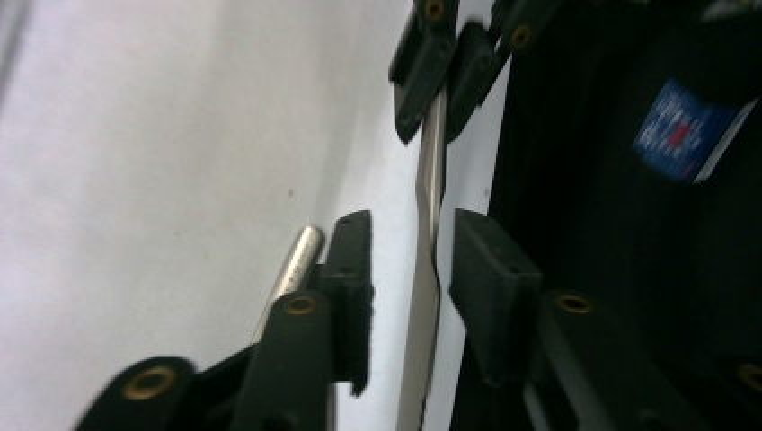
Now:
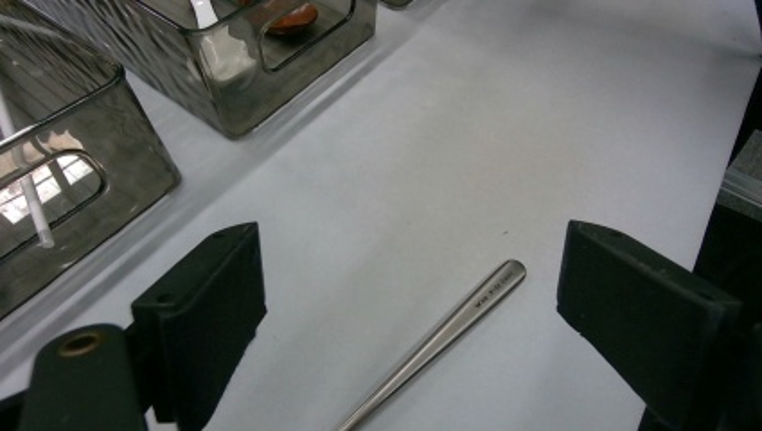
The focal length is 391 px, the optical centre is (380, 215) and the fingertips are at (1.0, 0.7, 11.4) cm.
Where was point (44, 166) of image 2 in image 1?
out of view
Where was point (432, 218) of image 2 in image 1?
[203, 214]
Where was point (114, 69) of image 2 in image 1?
out of view
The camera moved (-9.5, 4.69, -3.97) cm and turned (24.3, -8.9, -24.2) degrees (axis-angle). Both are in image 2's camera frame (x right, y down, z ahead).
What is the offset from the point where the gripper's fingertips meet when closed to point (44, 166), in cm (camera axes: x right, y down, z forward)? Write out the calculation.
Same point in image 1: out of view, so can't triangulate
Depth by eye ≈ 15.8 cm
Right of the camera ≈ -13.8 cm
Down from the camera ≈ -2.0 cm
Offset = (right, down, depth) - fingertips = (-13.8, -2.0, 15.8) - (1.0, 0.7, 11.4) = (-14.8, -2.7, 4.4) cm
Would the fingertips close on that exact spot? no
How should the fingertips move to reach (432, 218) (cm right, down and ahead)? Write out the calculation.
Same point in image 1: (203, 214)
Lens distortion: small
With the camera's turn undone = (203, 214) rotated by (-24.3, 8.9, 24.2) degrees = (245, 317)
Disparity in x = 245 - 432 = -187 px
Pixels from centre = 245 - 380 = -135 px
Depth = (focal length × move right - pixels from centre × move ahead) / disparity = (391 × (-9.5) - (-135) × (-3.97)) / (-187) = (-3714.5 - 535.95) / (-187) = -4250.45 / (-187) = 22.7 cm
Right of the camera = (x - centre x) × depth / focal length = (432 - 380) × 22.7 / 391 = 3.0 cm
Down from the camera = (y - centre y) × depth / focal length = (218 - 215) × 22.7 / 391 = 0.2 cm
Offset = (right, down, depth) - fingertips = (3.0, 0.2, 22.7) - (1.0, 0.7, 11.4) = (2.0, -0.5, 11.3) cm
Would the fingertips close on that exact spot? no
